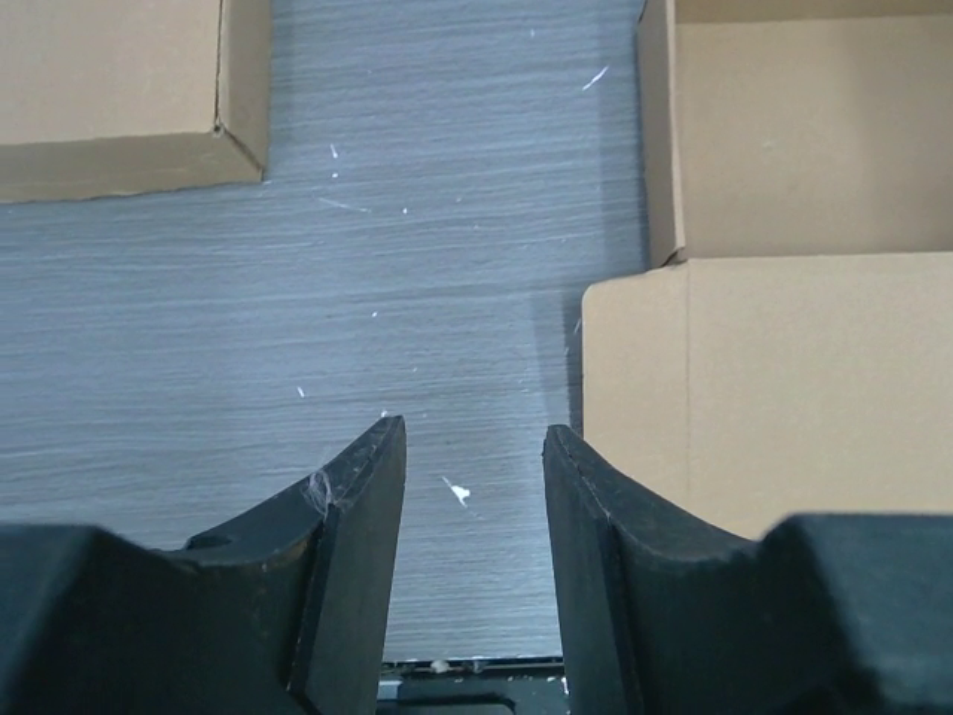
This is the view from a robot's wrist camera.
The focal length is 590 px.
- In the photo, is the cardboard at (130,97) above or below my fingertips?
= above
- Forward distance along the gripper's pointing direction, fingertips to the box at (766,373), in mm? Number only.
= 101
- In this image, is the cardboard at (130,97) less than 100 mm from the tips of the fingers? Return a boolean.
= false
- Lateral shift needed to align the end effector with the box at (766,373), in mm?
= 148 to the right
